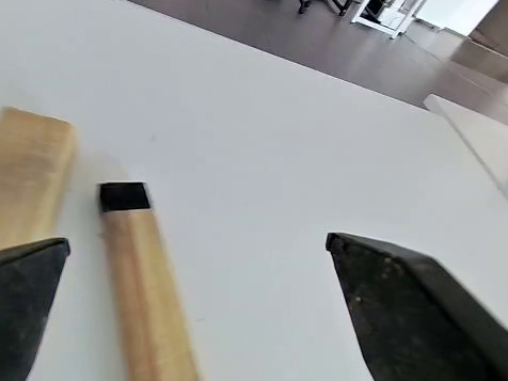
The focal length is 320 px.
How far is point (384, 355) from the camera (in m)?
0.071
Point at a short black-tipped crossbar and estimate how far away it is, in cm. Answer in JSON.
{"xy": [148, 331], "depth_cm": 13.4}
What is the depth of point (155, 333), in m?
0.134
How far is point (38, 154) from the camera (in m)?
0.158
